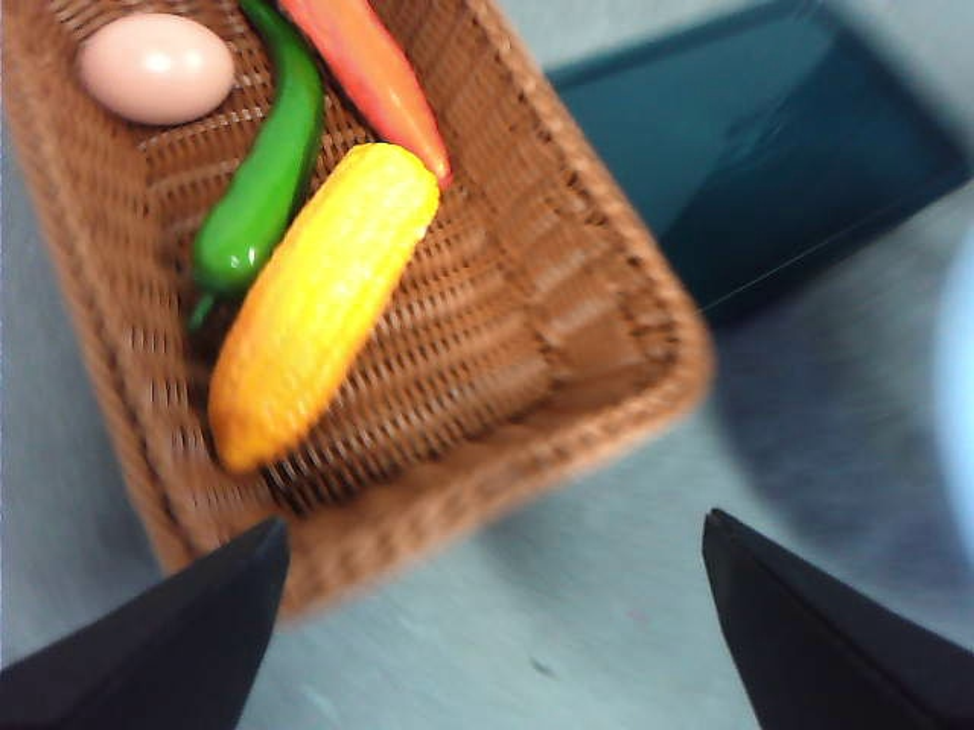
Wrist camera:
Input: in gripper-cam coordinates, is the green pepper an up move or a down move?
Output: up
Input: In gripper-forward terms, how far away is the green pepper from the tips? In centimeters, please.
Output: roughly 16.3 cm
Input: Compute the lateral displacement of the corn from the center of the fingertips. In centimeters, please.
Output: 6.7 cm to the left
